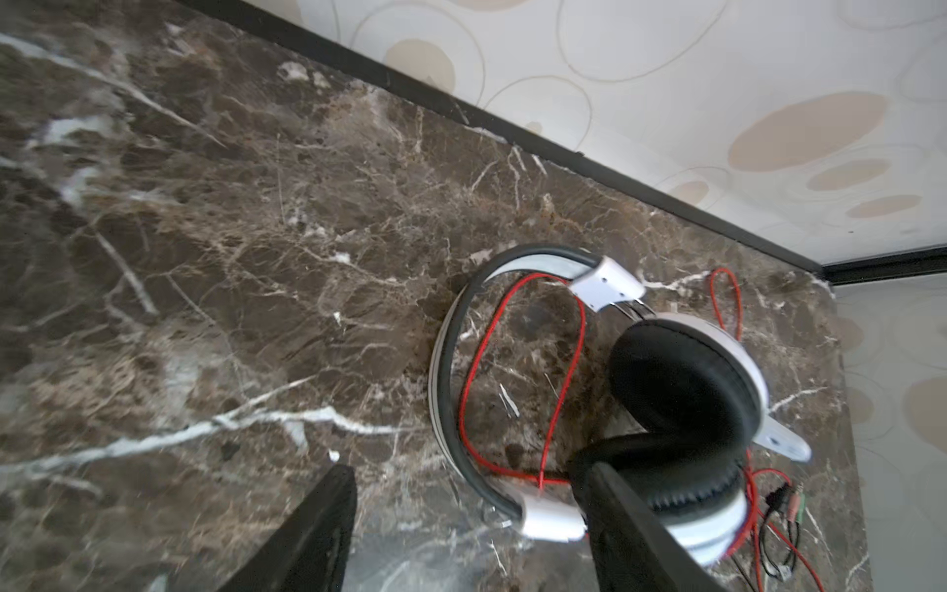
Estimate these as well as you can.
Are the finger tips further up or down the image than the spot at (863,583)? up
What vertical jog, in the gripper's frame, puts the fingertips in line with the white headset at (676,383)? down by 6.1 cm
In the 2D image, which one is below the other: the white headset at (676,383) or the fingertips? the fingertips
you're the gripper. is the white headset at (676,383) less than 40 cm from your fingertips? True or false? true
